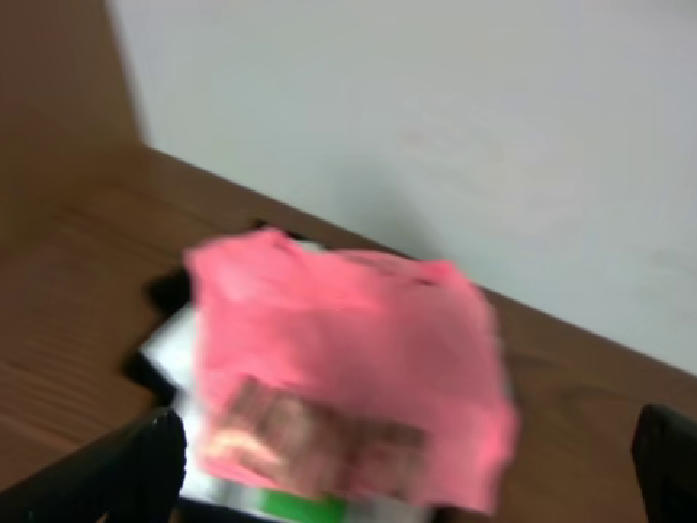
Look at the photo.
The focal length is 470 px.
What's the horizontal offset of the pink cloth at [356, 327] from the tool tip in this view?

1.4 inches to the left

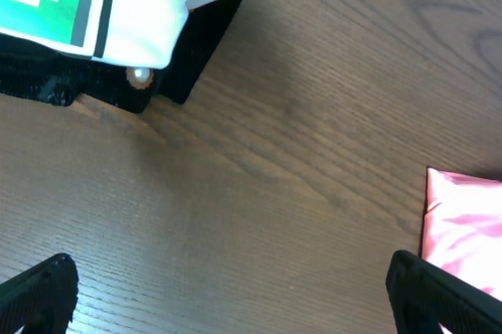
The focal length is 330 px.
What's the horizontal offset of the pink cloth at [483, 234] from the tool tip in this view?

10.7 inches to the right

